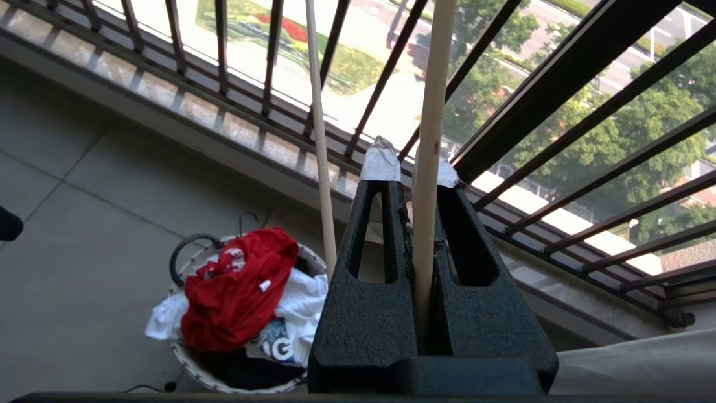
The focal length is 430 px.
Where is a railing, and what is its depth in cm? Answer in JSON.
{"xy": [519, 212], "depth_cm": 117.9}
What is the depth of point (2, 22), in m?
1.112
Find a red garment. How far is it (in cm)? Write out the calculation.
Position in the image: (230, 309)
Edge pixels: (215, 262), (267, 323)
Apparent size = √((267 − 215)² + (323 − 262)²) = 80 px
True size ≈ 16.2 cm
Depth = focal length × true size / apparent size = 430 × 16.2 / 80 = 87.1 cm
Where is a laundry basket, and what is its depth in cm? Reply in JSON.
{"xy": [311, 265], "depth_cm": 100.6}
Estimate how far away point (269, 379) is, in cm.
88.4
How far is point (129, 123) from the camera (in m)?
1.341
